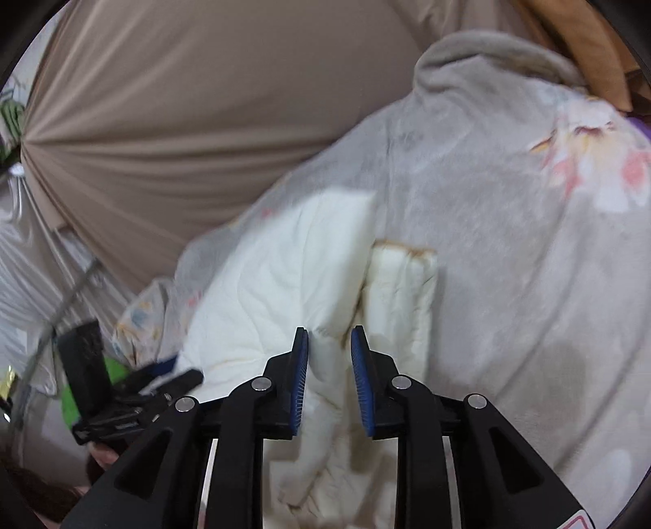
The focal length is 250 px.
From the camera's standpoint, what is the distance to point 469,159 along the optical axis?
0.265 metres

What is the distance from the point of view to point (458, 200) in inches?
9.68

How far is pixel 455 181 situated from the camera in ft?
0.867

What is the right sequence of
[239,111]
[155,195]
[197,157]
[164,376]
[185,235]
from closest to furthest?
[164,376]
[239,111]
[197,157]
[155,195]
[185,235]

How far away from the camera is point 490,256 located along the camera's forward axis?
0.183m

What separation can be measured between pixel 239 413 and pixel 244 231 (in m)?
0.615

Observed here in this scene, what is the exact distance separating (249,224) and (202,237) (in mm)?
251

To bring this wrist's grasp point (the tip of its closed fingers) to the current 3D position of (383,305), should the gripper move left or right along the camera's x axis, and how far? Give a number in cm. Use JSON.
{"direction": "right", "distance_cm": 3.2}

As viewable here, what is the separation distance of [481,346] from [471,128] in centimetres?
31.2

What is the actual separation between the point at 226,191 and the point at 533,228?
0.697 m

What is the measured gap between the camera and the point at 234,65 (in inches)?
14.65

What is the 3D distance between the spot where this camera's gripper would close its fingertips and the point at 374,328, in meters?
0.028

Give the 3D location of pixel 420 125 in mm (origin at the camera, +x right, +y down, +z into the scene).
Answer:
(157, -248, 353)

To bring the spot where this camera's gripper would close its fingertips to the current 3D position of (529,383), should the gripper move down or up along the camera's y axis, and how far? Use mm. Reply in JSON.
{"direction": "down", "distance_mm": 31}

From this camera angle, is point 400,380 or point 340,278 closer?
point 400,380

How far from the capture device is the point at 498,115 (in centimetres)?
24.8

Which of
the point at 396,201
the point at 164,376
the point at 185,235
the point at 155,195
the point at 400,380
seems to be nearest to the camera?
the point at 400,380

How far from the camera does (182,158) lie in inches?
21.19

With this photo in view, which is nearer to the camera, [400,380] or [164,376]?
[400,380]

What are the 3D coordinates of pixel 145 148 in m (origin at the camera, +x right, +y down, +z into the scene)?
(-0.496, -0.339, 0.488)

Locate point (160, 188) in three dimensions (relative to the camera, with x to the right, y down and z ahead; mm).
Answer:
(-499, -253, 603)

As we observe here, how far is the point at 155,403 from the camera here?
0.150m

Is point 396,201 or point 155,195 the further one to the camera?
point 155,195

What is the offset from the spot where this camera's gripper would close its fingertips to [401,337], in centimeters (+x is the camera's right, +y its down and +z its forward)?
(4.3, 0.2, 1.3)

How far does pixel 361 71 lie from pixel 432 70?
0.541 feet

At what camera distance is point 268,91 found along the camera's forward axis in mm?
435

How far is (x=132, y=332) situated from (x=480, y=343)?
105.6cm
